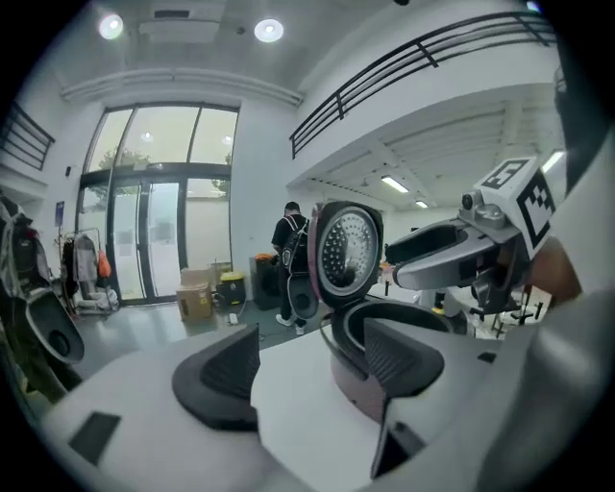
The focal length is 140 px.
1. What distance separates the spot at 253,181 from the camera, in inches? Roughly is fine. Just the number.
108
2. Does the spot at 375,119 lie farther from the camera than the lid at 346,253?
yes
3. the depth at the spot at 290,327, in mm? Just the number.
1752
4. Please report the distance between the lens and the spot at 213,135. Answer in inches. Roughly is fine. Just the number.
91
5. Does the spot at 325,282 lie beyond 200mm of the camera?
yes
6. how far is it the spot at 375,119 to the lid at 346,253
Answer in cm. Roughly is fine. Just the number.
191
